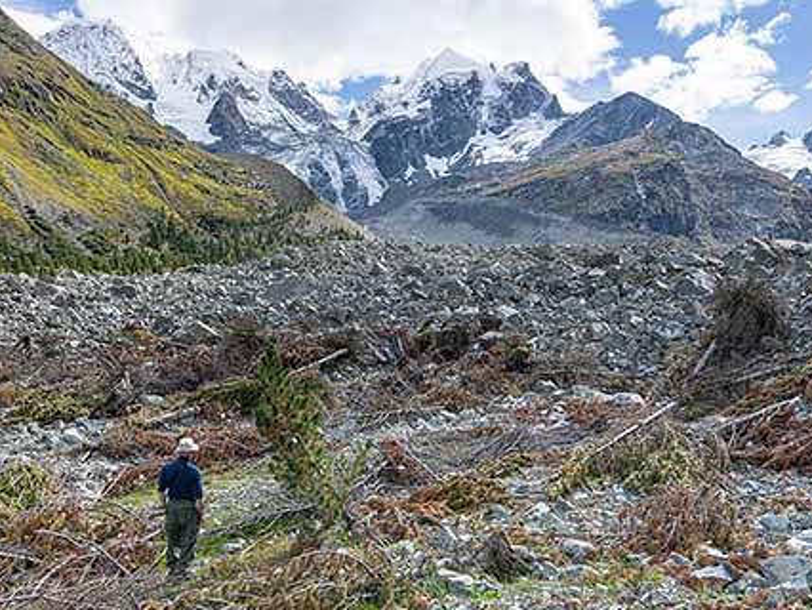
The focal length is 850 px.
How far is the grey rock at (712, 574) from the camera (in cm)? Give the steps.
Endpoints: (690, 575), (735, 575)
Actual size ~ 40.2 cm
Size in the image = 735 - 690 = 45 px
Depth = focal length * actual size / size in the image = 850 * 40.2 / 45 = 759.3 cm
